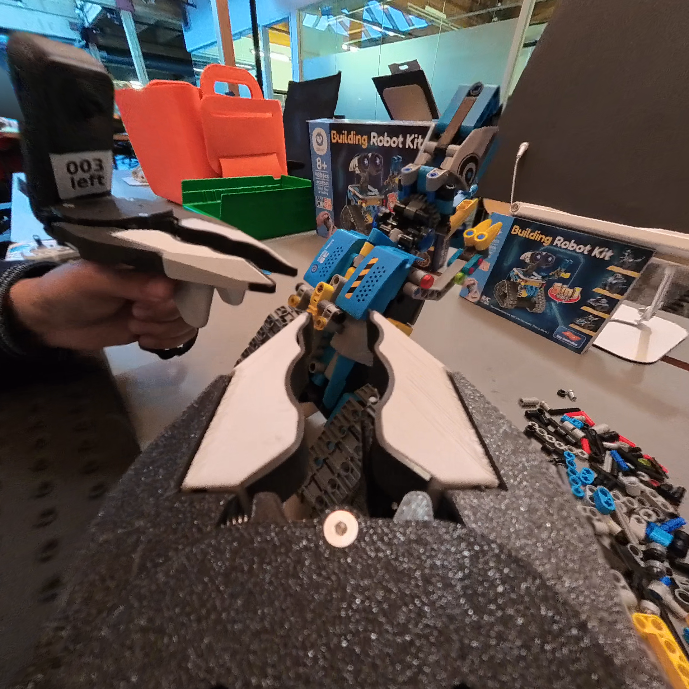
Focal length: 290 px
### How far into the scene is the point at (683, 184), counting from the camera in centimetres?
Around 28.2 cm

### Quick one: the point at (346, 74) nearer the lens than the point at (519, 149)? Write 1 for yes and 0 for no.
0

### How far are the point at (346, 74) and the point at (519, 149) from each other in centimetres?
Around 544.0 cm

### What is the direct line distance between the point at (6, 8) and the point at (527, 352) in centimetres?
Around 771.8 cm

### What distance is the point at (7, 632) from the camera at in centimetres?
Around 12.9 cm

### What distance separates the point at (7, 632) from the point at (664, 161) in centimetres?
Around 59.1 cm

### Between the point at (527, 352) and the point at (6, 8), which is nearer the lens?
The point at (527, 352)

